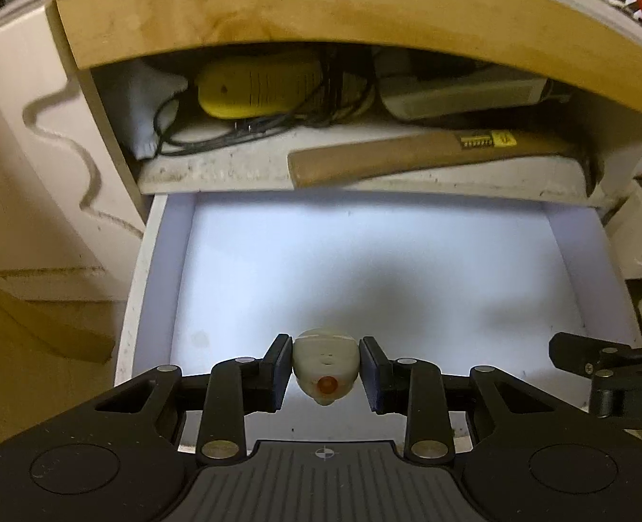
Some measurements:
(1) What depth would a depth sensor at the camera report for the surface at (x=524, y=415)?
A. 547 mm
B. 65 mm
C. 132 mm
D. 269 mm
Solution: B
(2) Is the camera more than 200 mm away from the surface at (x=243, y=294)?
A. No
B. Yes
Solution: B
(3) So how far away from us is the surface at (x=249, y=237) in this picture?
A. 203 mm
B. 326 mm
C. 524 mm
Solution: B
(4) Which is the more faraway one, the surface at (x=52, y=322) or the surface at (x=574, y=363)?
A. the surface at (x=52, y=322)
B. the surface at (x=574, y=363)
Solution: A
